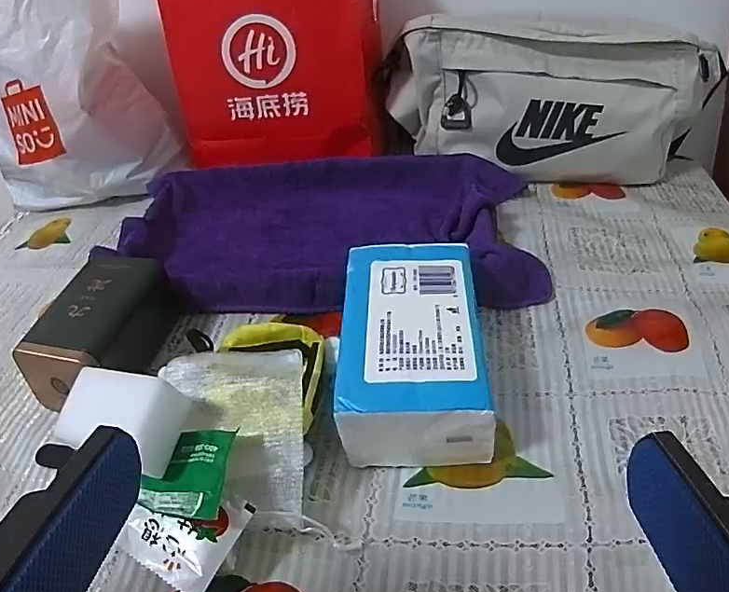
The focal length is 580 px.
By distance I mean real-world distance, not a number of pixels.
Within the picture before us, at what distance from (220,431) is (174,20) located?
47.8cm

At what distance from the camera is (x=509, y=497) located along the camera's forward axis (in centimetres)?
31.3

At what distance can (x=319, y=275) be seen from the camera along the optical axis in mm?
445

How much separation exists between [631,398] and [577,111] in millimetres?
327

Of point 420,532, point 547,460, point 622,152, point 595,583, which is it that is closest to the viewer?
point 595,583

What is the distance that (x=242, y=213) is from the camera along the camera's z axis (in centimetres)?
59.6

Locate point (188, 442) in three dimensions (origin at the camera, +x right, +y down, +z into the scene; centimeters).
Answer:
(-9.8, 8.2, 30.2)

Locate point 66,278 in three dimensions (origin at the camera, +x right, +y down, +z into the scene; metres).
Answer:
(-0.309, -0.015, 0.539)

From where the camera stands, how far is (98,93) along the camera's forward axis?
1.843 feet

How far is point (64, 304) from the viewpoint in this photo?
397 mm

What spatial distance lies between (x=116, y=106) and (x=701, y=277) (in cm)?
63.4

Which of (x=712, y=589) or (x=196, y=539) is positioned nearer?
(x=712, y=589)

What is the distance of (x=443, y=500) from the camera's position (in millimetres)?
316

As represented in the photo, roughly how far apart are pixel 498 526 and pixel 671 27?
1.906 feet

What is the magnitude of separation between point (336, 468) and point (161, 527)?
11.5 cm

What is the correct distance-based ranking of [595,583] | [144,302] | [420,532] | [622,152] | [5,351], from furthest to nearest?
[622,152], [5,351], [144,302], [420,532], [595,583]

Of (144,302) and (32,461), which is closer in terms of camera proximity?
(32,461)

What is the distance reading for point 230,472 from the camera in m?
0.298

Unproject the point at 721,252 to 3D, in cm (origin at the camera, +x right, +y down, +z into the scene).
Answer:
(34.4, -3.9, 47.8)

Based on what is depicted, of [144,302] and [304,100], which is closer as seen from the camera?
[144,302]

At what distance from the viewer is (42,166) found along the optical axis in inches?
23.43

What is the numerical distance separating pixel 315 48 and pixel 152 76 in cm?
29.3

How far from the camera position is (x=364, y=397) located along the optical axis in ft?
1.030
